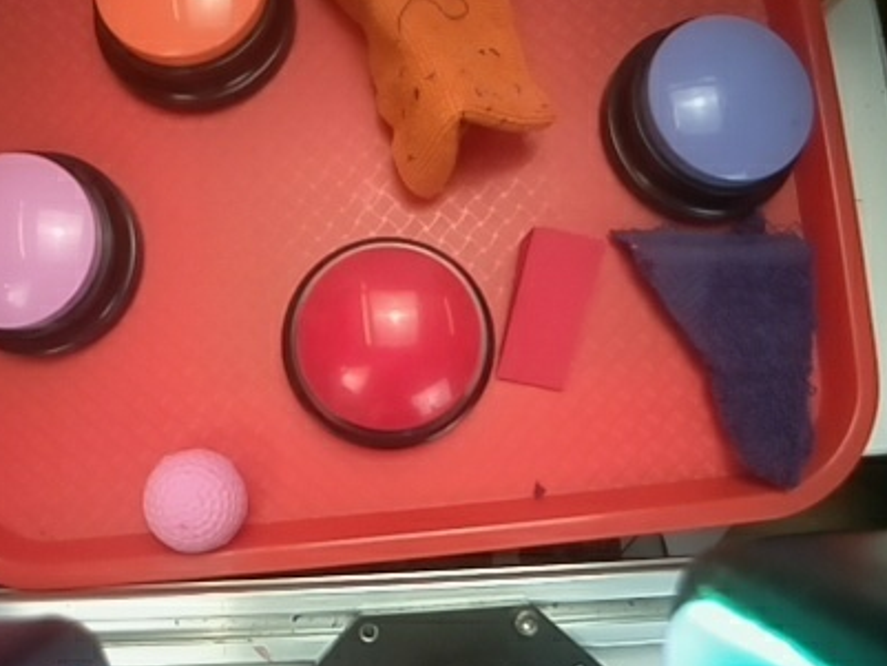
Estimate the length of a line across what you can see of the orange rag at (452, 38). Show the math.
True size ~ 6.5 cm
Opposite edges: (370, 72), (514, 14)
Size in the image = sqrt((514 - 370)**2 + (72 - 14)**2) = 155 px
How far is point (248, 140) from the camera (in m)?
0.32
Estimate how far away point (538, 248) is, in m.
0.29
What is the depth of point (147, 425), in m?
0.31
